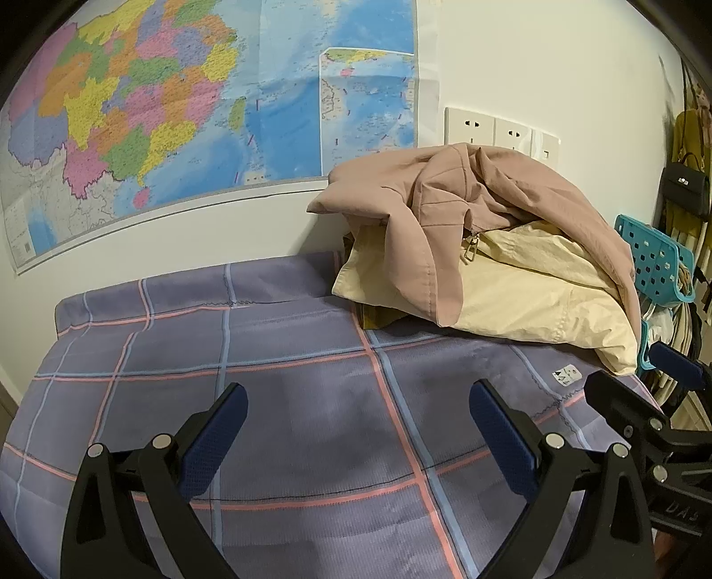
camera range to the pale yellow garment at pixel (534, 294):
27.5 cm
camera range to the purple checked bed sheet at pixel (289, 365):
28.8 cm
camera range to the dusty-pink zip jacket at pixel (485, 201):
29.6 cm
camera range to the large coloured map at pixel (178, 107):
22.8 cm
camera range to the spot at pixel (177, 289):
34.9 cm
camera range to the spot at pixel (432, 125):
31.8 cm
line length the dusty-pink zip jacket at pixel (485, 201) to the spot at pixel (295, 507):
36.8 cm
